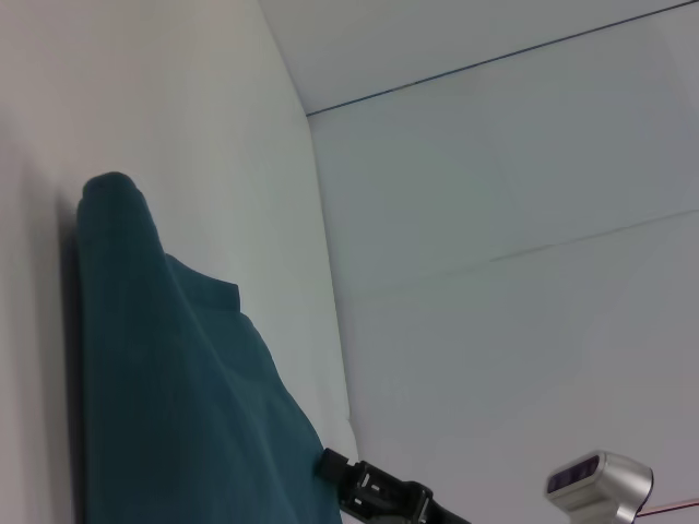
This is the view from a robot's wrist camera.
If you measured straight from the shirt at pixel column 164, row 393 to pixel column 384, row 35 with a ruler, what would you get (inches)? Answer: Close to 35.1 in.
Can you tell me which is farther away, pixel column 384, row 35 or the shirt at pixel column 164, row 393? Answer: I think pixel column 384, row 35.
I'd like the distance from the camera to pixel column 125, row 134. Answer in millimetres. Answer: Somewhere near 406 mm.
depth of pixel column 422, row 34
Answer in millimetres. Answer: Somewhere near 1057 mm.
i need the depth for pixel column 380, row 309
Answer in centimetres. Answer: The camera is 98.5 cm from pixel column 380, row 309.
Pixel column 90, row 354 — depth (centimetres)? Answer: Somewhere near 28.4 cm.
